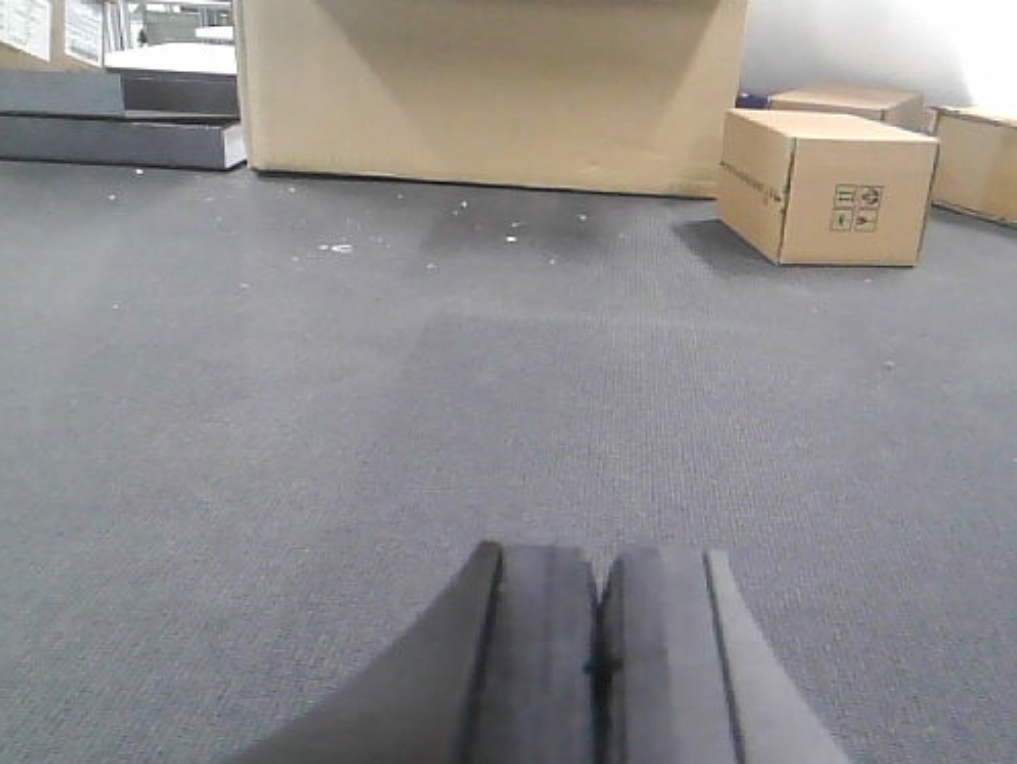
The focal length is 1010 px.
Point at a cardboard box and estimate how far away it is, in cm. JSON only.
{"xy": [817, 188], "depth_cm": 72.4}
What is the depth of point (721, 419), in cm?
49.4
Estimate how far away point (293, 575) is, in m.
0.353
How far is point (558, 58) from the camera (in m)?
0.891
